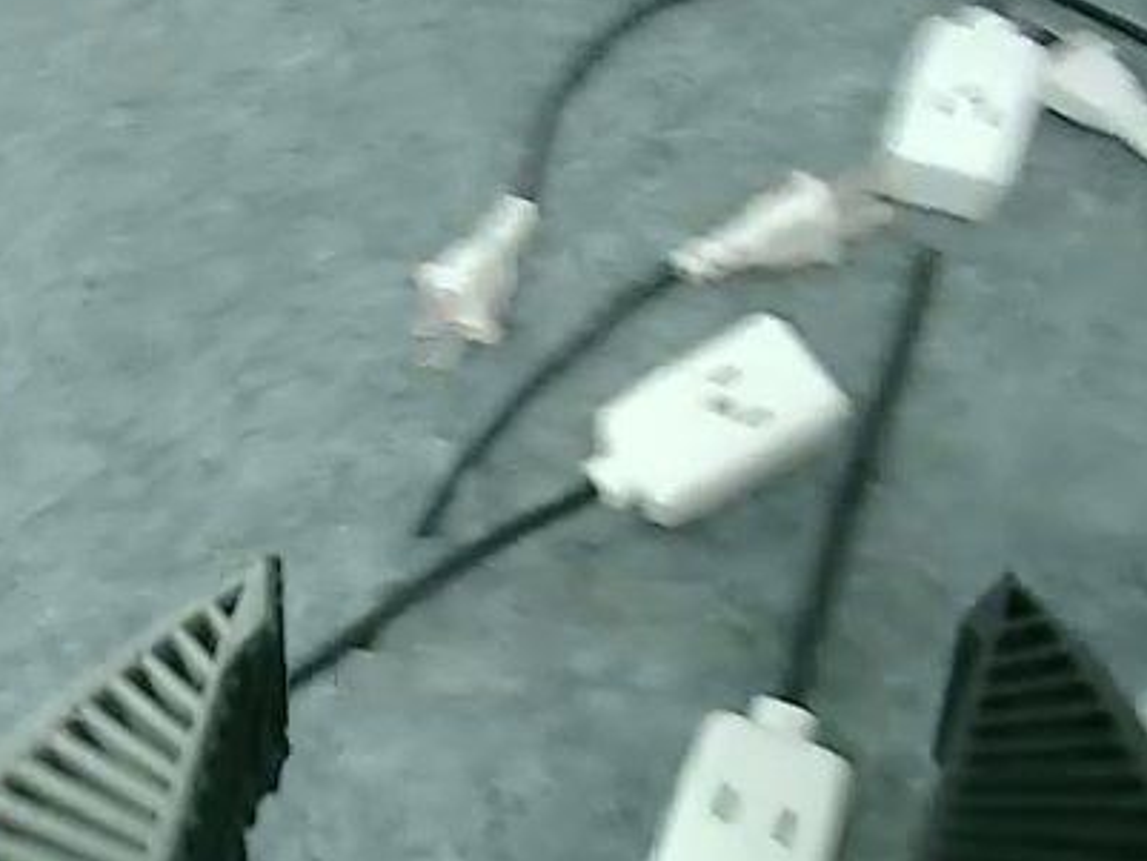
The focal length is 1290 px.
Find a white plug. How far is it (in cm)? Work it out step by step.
Location: (971, 92)
Edges: (897, 92), (1028, 133)
Size in the image = √((1028 − 897)² + (133 − 92)²) = 137 px
Physical size ≈ 3.3 cm
Distance = focal length × physical size / size in the image = 1290 × 3.3 / 137 = 31.1 cm
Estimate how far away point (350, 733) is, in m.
0.288
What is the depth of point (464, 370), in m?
0.330
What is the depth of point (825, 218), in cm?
31.8
